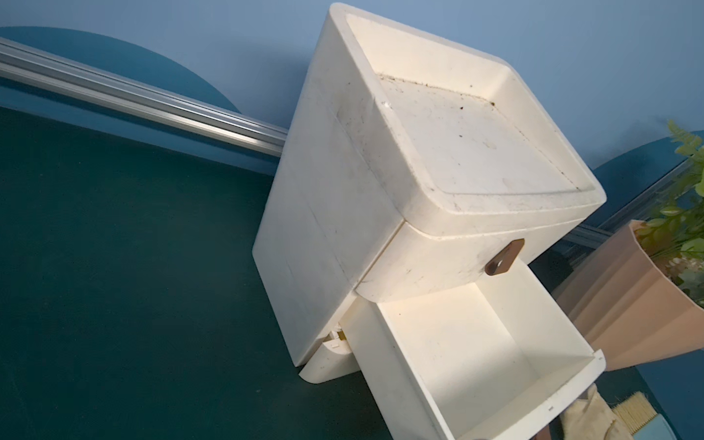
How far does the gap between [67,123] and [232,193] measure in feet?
0.776

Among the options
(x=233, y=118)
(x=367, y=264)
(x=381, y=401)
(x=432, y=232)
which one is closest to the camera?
(x=432, y=232)

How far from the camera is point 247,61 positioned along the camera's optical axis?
1.535 ft

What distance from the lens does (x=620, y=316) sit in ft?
1.716

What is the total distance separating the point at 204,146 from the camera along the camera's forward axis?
1.642ft

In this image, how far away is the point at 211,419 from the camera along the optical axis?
0.927ft

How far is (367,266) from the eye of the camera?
0.249 metres

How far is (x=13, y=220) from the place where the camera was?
0.319 metres

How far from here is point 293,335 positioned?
1.141 feet

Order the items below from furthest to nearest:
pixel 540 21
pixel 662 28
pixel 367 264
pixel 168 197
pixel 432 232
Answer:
pixel 662 28
pixel 540 21
pixel 168 197
pixel 367 264
pixel 432 232

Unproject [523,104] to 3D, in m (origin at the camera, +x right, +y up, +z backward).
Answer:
(0.190, 0.118, -0.412)

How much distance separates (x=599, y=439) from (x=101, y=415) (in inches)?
24.94

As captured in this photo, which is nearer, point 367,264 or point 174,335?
point 367,264

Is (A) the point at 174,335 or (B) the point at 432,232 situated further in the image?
(A) the point at 174,335

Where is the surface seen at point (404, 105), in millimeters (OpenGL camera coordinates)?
(44, 92, -311)

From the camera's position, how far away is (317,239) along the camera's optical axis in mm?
299

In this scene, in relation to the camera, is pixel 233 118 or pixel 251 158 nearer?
pixel 233 118

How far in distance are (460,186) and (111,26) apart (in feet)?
1.497

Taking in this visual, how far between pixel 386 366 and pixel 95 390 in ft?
0.844

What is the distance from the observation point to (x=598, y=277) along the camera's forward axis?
553 millimetres

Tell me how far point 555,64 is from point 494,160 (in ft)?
1.081

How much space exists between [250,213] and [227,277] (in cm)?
11.1

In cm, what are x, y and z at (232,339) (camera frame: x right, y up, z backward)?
(-13.3, -12.4, -34.1)
